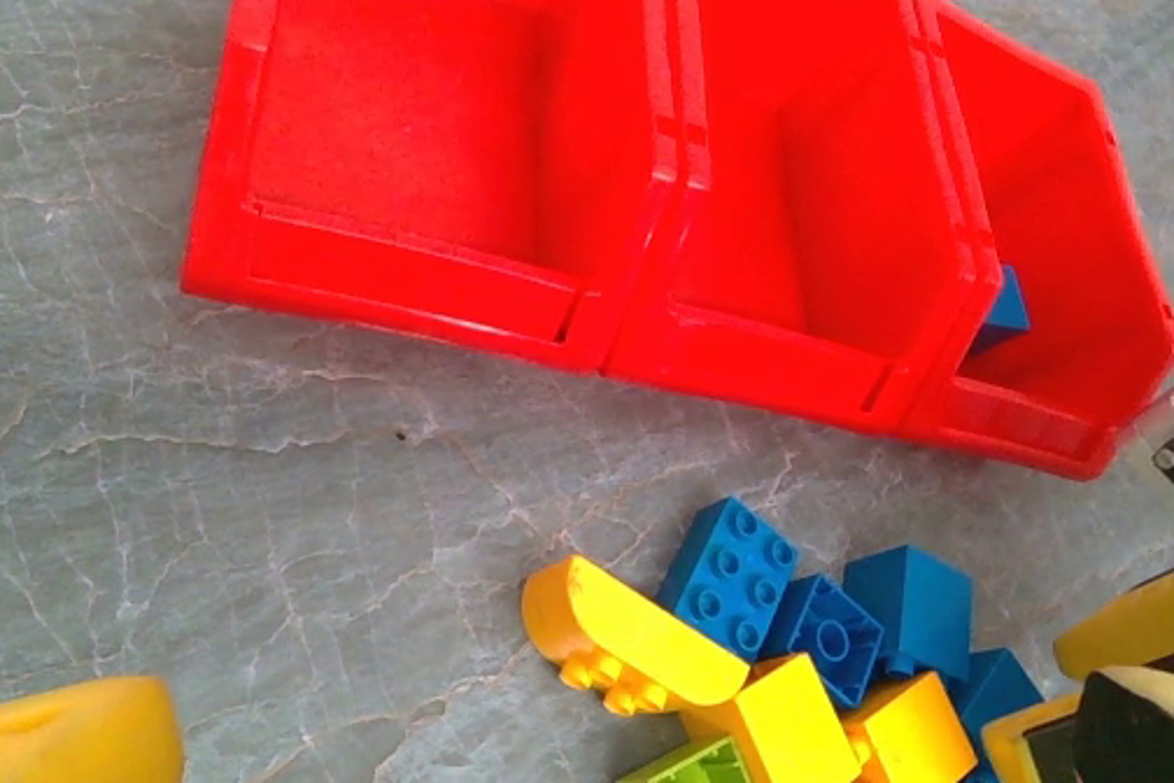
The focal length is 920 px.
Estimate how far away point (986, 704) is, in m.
0.31
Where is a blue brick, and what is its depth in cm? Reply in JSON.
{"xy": [902, 586], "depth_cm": 31.0}
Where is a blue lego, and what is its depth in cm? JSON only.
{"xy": [725, 581], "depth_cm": 28.8}
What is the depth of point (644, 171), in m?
0.26
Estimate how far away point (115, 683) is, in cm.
8.8
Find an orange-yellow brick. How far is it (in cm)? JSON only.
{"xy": [907, 737], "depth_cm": 28.4}
